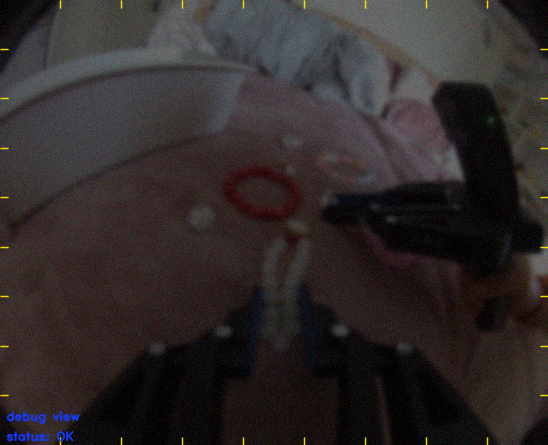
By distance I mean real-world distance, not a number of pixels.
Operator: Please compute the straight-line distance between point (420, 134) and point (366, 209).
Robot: 95.3 cm
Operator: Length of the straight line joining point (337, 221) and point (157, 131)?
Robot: 18.8 cm
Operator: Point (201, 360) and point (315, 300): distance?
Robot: 8.1 cm
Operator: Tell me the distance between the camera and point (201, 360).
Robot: 5.7 cm
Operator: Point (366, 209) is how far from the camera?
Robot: 15.0 cm
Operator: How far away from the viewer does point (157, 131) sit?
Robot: 17.4 cm
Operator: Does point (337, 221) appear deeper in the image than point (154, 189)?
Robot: Yes
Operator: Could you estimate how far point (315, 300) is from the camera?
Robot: 12.1 cm
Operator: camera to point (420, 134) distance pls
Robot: 76.6 cm
